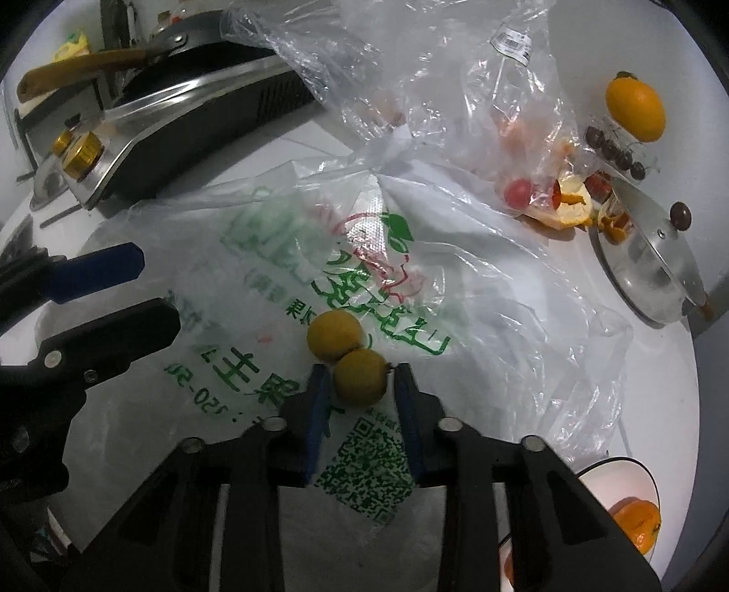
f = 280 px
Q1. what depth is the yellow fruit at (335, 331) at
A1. About 12.6cm

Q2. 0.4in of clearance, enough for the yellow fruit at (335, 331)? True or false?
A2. False

